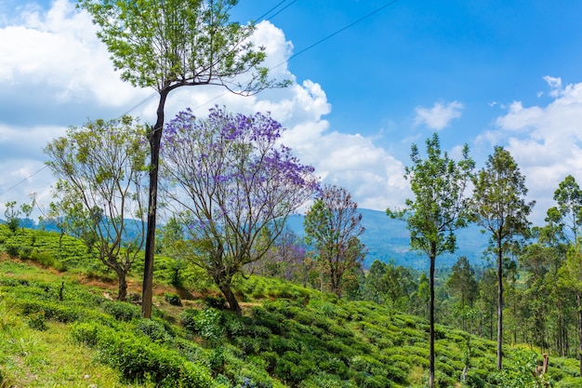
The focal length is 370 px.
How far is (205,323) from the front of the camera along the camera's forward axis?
11641 mm

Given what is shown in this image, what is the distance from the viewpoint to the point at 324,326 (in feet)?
70.3

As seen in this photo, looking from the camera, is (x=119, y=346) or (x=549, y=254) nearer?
(x=119, y=346)

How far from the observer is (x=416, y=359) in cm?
2050

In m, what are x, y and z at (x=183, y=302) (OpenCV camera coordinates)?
(-5.68, 5.75, 19.45)

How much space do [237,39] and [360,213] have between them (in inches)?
1008

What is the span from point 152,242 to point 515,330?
187 ft

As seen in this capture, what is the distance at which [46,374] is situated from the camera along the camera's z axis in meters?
6.45

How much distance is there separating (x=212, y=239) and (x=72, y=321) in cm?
760

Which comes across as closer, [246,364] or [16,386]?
[16,386]

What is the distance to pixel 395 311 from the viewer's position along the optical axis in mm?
35656

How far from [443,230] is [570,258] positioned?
18185 mm

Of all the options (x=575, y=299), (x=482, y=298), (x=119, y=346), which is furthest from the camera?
(x=482, y=298)

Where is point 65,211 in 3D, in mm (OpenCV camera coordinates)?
(-11196, 877, 18266)

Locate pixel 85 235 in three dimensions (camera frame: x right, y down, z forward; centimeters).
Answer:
(-1075, 219, 1928)

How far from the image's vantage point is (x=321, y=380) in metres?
13.8

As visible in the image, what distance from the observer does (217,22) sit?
1354 centimetres

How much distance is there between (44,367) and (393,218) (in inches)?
504

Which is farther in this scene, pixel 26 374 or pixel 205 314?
pixel 205 314

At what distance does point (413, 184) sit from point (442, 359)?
12691mm

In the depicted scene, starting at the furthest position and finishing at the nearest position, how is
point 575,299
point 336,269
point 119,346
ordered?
point 575,299
point 336,269
point 119,346

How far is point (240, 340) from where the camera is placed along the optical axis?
49.2 ft

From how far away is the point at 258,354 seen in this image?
1488 centimetres
